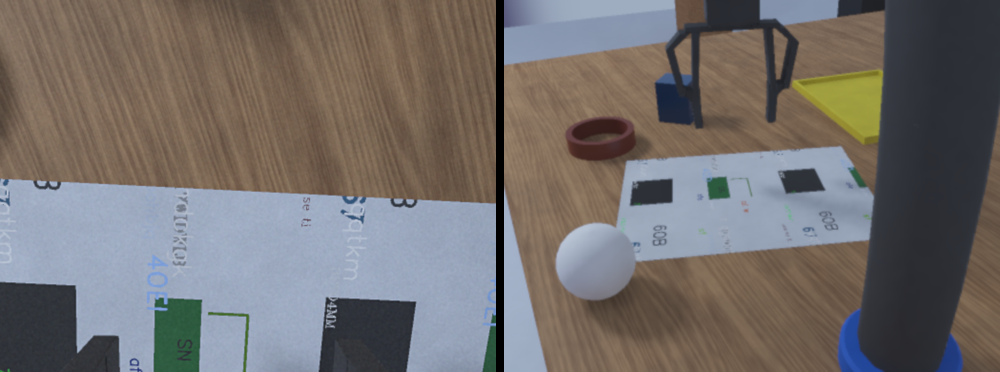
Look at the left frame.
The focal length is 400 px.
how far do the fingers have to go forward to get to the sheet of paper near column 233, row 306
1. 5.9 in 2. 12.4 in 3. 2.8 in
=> 3
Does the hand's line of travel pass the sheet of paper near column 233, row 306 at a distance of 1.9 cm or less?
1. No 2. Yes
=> 2
